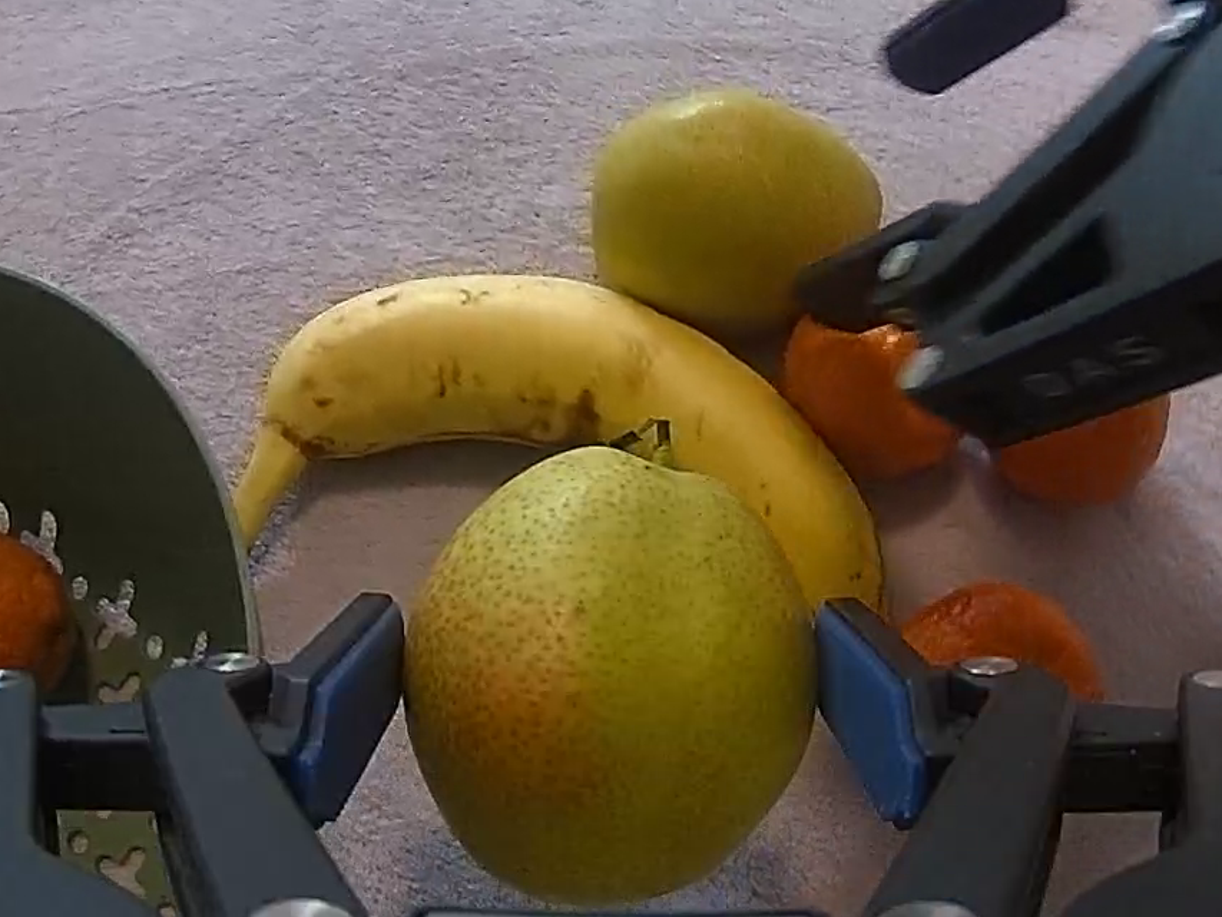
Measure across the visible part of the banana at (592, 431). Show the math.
Real size ≈ 13.0 cm
Edges: (264, 392), (835, 460)
Size in the image = √((835 − 264)² + (460 − 392)²) = 575 px
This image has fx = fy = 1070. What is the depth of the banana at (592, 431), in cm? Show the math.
Distance from the camera = focal length × real size / size in the image = 1070 × 13.0 / 575 = 24.2 cm
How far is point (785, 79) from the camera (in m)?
0.322
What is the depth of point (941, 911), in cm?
6.2
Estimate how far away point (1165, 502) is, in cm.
24.2
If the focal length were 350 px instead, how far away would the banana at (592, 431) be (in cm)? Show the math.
Distance from the camera = focal length × real size / size in the image = 350 × 13.0 / 575 = 7.9 cm
